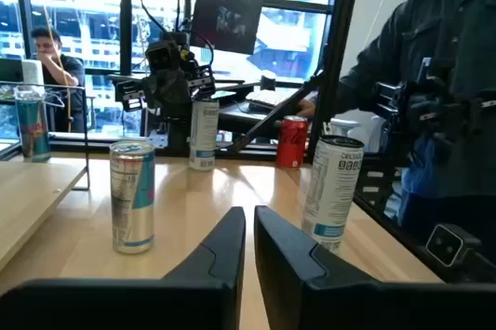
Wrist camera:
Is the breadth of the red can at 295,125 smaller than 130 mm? Yes.
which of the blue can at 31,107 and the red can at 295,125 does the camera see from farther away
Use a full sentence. Of the two, the blue can at 31,107 and the red can at 295,125, the farther is the red can.
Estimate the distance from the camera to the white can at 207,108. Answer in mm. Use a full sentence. The camera sees the white can at 207,108 at a depth of 632 mm.
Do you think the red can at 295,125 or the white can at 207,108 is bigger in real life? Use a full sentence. Between the white can at 207,108 and the red can at 295,125, the bigger item is the white can.
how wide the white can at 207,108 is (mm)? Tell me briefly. Measured across, the white can at 207,108 comes to 55 mm.
